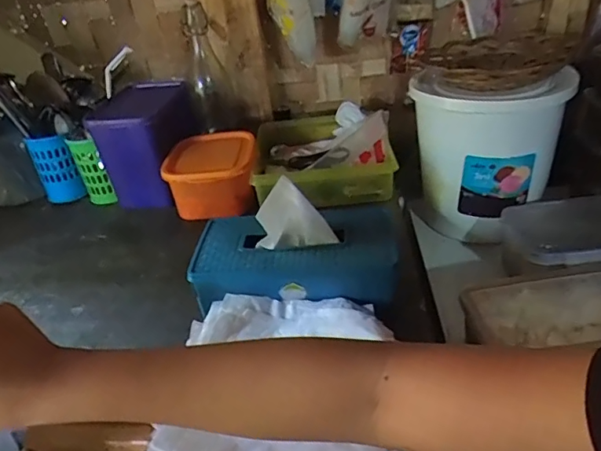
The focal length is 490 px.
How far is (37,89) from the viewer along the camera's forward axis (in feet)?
2.83

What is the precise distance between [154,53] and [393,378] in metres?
0.90

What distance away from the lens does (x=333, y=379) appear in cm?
31.5

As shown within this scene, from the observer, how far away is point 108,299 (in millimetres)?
659

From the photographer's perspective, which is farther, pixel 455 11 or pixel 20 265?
pixel 455 11

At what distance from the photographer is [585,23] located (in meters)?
0.88

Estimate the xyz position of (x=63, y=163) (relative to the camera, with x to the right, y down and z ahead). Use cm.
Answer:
(-43.2, -11.4, 89.0)

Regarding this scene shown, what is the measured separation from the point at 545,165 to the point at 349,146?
0.32m

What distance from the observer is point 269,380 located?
319 mm

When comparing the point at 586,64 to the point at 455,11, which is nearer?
the point at 586,64

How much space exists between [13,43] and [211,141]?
1.516 ft

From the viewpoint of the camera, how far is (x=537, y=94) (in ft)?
2.23

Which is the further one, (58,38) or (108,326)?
(58,38)

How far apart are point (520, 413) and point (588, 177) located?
655mm

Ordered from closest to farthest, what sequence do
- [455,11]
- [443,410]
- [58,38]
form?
[443,410] < [455,11] < [58,38]

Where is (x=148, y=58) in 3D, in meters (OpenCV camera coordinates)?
(-0.313, -0.343, 1.004)

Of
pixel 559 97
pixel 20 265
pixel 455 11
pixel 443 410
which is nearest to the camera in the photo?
pixel 443 410

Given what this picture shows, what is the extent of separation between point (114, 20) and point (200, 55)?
24.5cm

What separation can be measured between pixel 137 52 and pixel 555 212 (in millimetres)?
840

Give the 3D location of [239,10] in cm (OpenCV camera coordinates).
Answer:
(-11.1, -39.0, 88.9)

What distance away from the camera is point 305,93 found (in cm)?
105.4

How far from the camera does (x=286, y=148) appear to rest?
3.155ft

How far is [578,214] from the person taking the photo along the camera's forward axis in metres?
0.73
